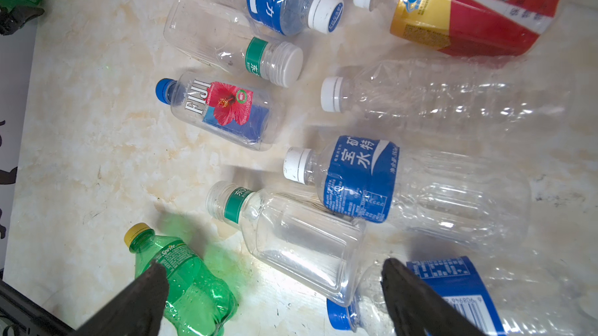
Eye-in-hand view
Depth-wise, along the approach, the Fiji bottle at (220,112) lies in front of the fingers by 16.0 centimeters.
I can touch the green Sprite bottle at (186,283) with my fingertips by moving 9.0 centimeters to the left, 14.0 centimeters down and 8.7 centimeters forward.
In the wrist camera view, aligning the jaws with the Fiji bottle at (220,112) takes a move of 5.4 centimeters to the left and 1.2 centimeters up.
